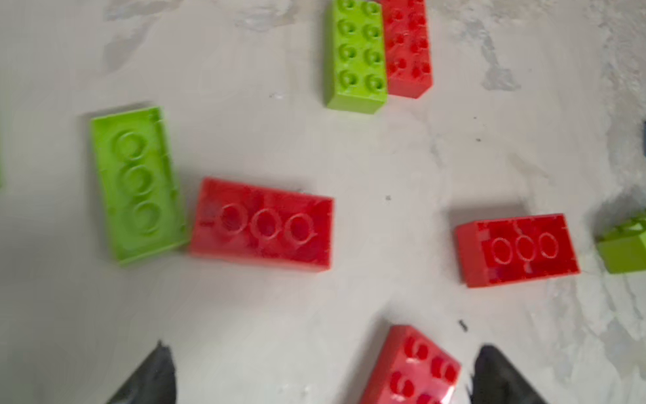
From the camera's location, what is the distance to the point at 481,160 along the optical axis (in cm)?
28.4

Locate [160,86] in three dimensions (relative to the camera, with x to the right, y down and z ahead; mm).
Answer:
(-87, -58, 227)

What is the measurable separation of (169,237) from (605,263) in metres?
0.268

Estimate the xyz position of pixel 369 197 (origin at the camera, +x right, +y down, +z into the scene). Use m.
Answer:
(0.026, -0.005, 0.253)

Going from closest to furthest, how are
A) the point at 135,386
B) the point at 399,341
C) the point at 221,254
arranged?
1. the point at 135,386
2. the point at 221,254
3. the point at 399,341

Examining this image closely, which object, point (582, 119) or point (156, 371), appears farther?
point (582, 119)

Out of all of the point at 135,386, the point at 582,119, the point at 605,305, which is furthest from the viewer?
the point at 582,119

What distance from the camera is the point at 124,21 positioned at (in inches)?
8.94

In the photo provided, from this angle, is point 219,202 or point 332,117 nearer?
point 219,202

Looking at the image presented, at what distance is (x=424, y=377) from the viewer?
22.3 centimetres

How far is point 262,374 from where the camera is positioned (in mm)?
218

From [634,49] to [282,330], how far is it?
36.4cm

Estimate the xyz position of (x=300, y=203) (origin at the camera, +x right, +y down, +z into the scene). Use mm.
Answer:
(-11, -1, 217)

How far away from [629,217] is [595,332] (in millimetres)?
86

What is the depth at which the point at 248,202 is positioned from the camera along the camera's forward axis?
0.210 m

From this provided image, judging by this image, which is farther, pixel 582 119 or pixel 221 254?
pixel 582 119

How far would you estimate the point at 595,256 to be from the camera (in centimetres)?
29.5

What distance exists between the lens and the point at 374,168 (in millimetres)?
258

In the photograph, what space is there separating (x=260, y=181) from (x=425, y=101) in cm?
12.0

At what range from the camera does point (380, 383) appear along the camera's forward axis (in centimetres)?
22.0

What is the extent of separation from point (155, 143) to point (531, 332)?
0.745 ft

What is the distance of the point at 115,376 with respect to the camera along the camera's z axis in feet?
0.656

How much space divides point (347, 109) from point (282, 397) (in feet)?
0.466
